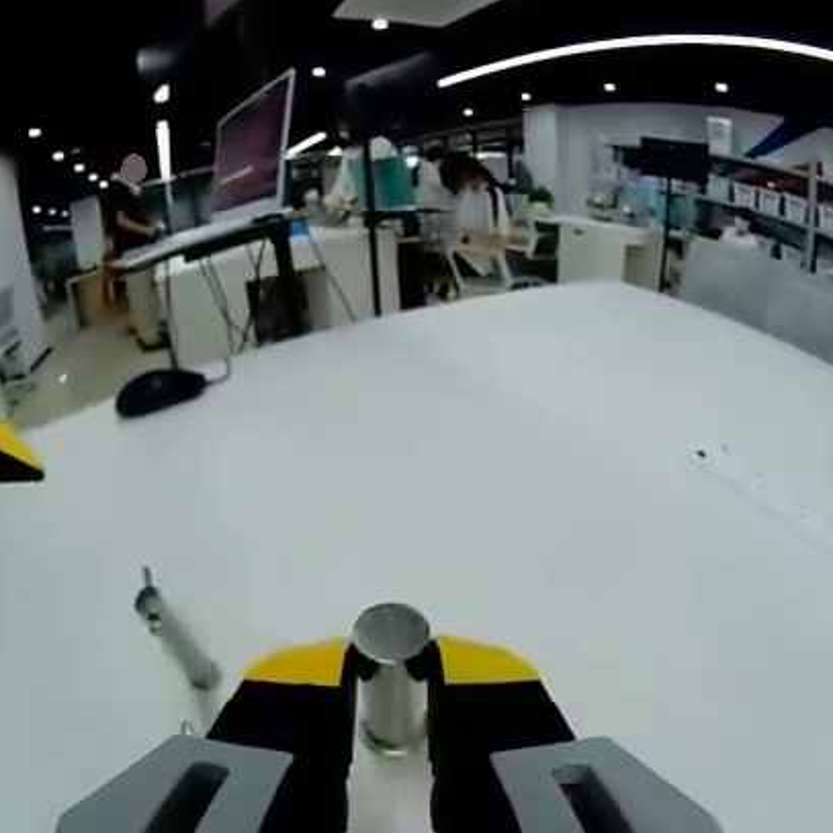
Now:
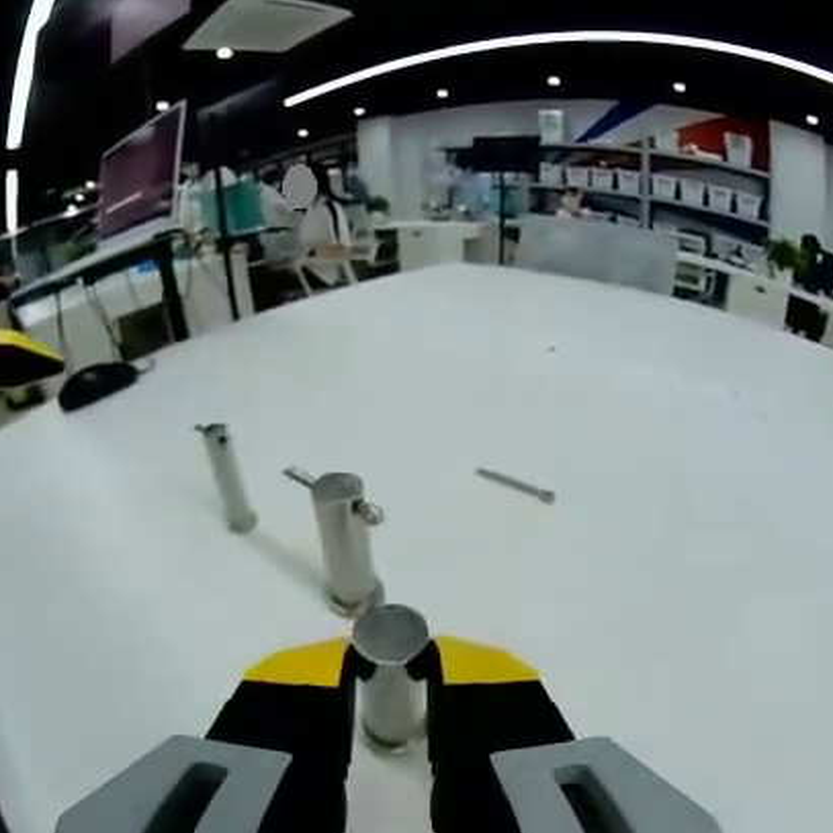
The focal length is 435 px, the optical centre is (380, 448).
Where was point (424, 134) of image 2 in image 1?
[592, 127]
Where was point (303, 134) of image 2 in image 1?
[469, 113]
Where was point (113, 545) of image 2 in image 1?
[87, 637]
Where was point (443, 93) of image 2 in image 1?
[610, 87]
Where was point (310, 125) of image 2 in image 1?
[475, 105]
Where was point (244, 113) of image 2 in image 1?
[399, 86]
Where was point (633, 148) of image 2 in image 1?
[801, 172]
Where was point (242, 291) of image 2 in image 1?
[387, 270]
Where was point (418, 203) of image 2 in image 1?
[583, 198]
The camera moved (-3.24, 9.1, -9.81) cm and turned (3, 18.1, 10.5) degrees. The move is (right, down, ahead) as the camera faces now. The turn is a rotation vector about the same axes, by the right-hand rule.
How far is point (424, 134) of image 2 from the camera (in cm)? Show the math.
Match in image 1: (592, 127)
Lens distortion: too large to triangulate
Estimated depth: about 491.1 cm
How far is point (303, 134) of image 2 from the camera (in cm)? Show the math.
Match in image 1: (469, 113)
Lens distortion: too large to triangulate
Estimated depth: about 491.9 cm
